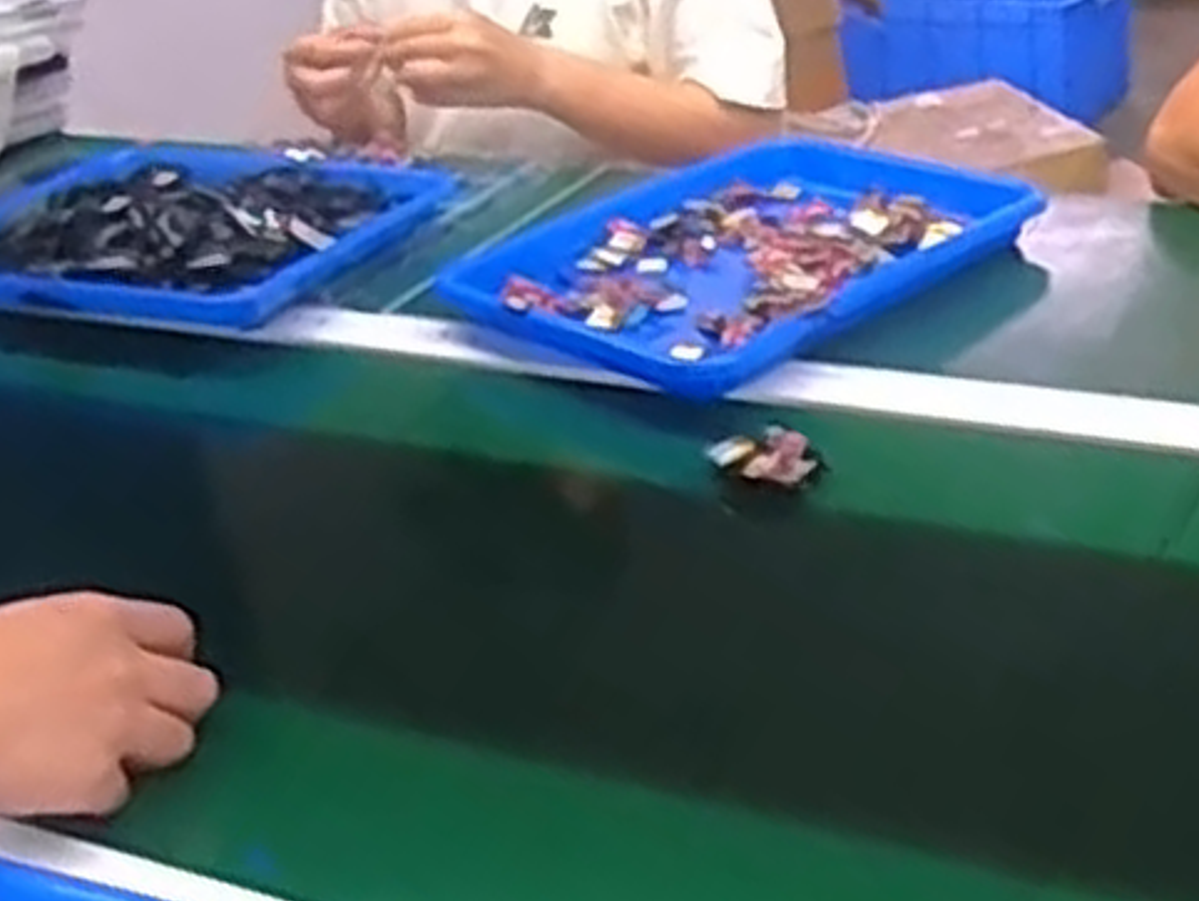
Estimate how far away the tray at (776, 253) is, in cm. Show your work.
Edge pixels: (436, 295), (1043, 199)
Real span ≈ 38.9 cm
Span in pixels = √((1043 − 436)² + (295 − 199)²) = 615 px
Focal length ≈ 1690 px
Depth = focal length × real span / span in pixels = 1690 × 38.9 / 615 = 106.9 cm
